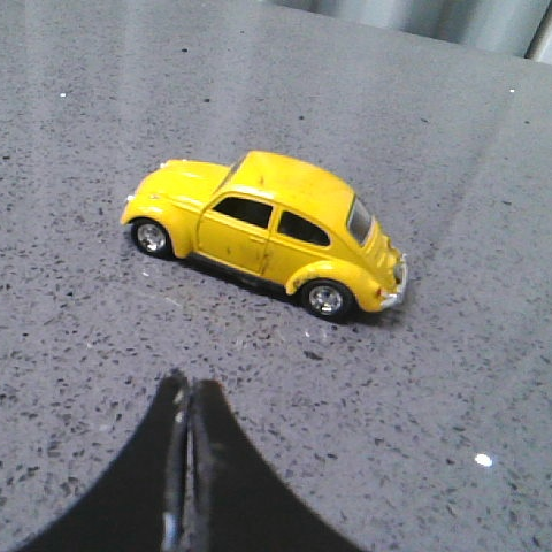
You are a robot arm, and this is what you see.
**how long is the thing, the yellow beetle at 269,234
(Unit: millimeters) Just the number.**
106

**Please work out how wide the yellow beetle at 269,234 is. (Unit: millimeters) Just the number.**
48

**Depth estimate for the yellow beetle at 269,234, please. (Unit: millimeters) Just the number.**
198

